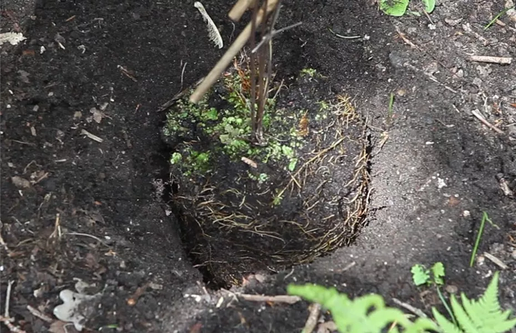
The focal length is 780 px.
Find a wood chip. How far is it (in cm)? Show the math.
Position in the image: (270, 298)
Edge pixels: (237, 296), (300, 299)
Span in pixels = sqrt((300 - 237)^2 + (299 - 296)^2) = 63 px
Actual span ≈ 7.0 cm
Distance = focal length * actual span / span in pixels = 780 * 7.0 / 63 = 86.7 cm
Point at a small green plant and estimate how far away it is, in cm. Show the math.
Position in the image: (431, 280)
Edge pixels: (419, 263), (456, 324)
Span in pixels = sqrt((456 - 419)^2 + (324 - 263)^2) = 71 px
Actual span ≈ 8.0 cm
Distance = focal length * actual span / span in pixels = 780 * 8.0 / 71 = 87.9 cm
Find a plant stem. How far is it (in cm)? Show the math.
Position in the image: (478, 238)
Edge pixels: (470, 266), (486, 212)
Span in pixels = sqrt((486 - 470)^2 + (266 - 212)^2) = 56 px
Actual span ≈ 6.5 cm
Distance = focal length * actual span / span in pixels = 780 * 6.5 / 56 = 90.5 cm
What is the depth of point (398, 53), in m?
1.033
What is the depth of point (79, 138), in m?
0.936
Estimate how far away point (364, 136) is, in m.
1.015
